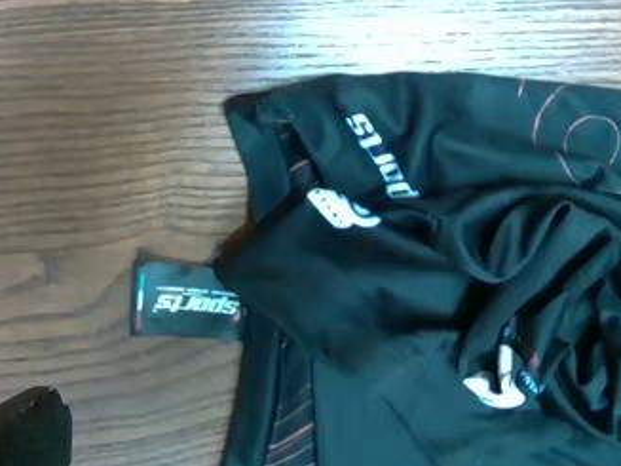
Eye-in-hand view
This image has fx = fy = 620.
Please say which way the small dark tag located at (x=183, y=307) must be moved horizontally for it to be centred in this photo.
Answer:
Right
Moving 70 mm along the pointing direction, do the gripper's fingertips undershoot the small dark tag located at (x=183, y=307)? True or false?
Answer:
True
